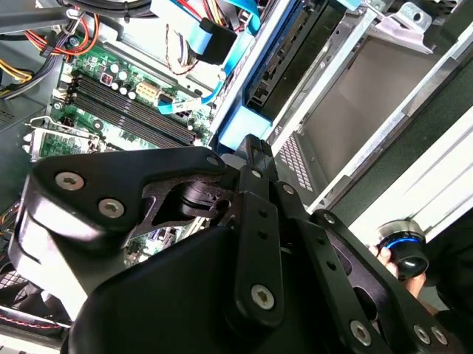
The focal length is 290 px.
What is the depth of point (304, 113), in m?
0.167
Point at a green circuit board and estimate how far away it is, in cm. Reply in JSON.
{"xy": [111, 96], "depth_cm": 29.8}
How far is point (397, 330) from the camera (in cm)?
8.3
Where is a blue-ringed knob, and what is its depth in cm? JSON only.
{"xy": [404, 251], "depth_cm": 37.9}
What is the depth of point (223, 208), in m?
0.117
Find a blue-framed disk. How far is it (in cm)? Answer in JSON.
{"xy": [238, 125], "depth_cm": 17.0}
